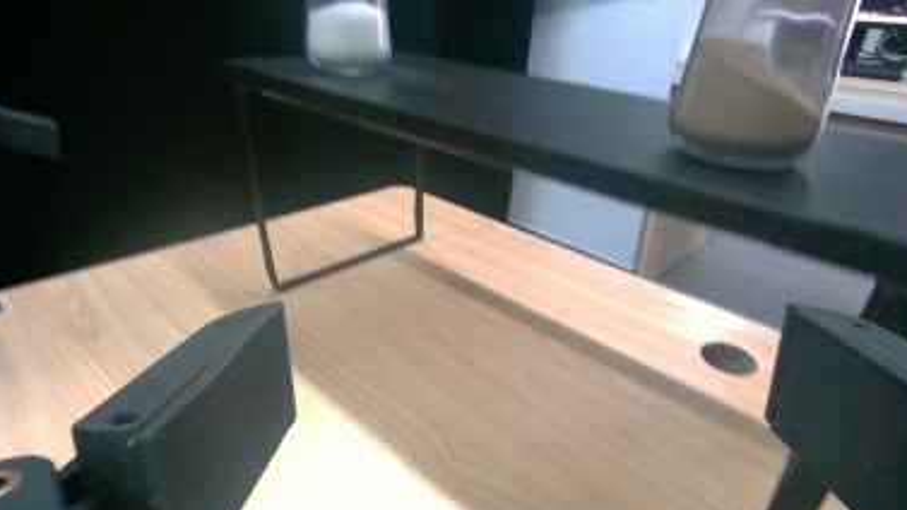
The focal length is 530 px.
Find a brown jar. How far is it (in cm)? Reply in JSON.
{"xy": [759, 80], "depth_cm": 24.0}
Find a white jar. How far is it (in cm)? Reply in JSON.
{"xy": [347, 37], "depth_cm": 46.4}
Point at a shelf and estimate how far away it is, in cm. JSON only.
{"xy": [552, 123], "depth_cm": 32.4}
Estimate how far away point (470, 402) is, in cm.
45.0
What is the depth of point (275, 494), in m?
0.354
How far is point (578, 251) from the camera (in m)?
2.126
